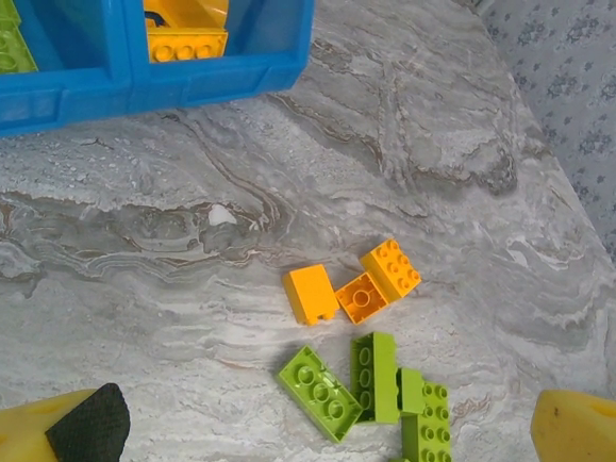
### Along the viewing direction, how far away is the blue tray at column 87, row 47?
About 26 centimeters.

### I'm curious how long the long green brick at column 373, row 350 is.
About 6 centimeters.

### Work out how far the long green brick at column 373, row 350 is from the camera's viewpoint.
About 31 centimeters.

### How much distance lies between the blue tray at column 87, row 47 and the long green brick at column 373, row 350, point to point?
About 28 centimeters.

